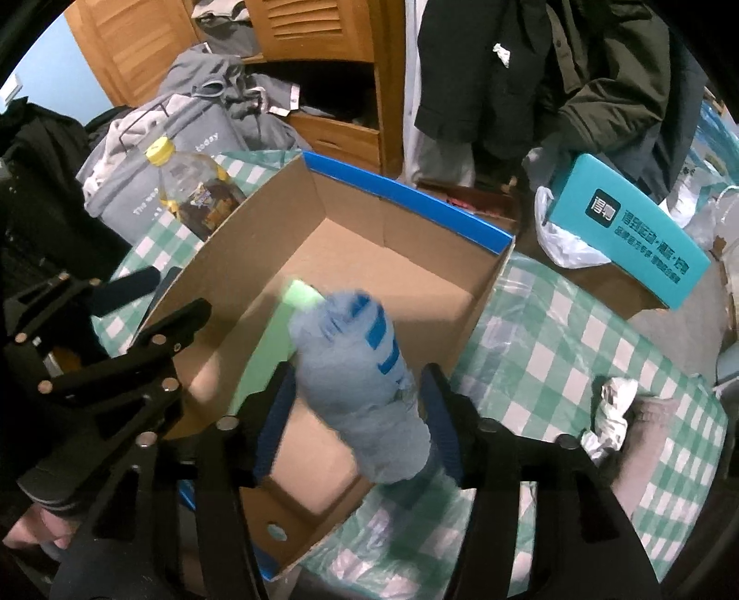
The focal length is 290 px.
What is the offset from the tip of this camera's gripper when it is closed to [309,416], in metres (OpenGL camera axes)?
(-0.050, -0.083, -0.139)

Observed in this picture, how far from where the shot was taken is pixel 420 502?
0.210 metres

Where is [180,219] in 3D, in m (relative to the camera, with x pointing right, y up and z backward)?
(-0.196, 0.087, -0.262)

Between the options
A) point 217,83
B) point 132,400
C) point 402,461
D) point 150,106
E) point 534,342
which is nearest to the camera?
point 132,400

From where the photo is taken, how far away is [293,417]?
268mm

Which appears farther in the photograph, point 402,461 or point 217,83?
point 217,83

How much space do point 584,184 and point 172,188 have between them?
0.548 m

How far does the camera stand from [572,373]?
24.5 cm

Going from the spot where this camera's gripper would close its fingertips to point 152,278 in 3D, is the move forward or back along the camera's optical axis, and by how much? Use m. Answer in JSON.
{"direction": "forward", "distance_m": 0.022}

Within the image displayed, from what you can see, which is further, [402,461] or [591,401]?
[591,401]

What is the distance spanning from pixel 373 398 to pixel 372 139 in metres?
0.763

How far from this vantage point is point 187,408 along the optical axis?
27.5 cm

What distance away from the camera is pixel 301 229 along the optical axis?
33.8cm

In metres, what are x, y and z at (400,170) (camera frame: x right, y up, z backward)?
(0.131, 0.398, -0.814)

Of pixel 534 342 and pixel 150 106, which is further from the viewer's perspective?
pixel 150 106

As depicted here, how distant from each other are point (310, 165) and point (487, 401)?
301 mm

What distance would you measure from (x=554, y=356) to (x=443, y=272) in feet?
0.522

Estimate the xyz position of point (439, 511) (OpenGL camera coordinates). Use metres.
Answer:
(0.076, -0.199, -0.204)

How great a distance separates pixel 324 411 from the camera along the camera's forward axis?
0.340ft

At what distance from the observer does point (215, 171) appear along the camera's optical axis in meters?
0.262

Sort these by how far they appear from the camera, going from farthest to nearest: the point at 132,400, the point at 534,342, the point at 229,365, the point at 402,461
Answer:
the point at 229,365
the point at 534,342
the point at 402,461
the point at 132,400

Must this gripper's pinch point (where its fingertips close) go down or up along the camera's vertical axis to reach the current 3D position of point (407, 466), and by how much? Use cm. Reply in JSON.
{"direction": "down", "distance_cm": 3.7}

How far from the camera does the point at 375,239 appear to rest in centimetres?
33.2

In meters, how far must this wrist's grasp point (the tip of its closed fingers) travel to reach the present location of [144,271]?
0.148

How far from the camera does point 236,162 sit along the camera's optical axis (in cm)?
44.9

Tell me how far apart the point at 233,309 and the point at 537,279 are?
0.352 metres

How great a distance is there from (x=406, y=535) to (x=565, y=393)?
22.1cm
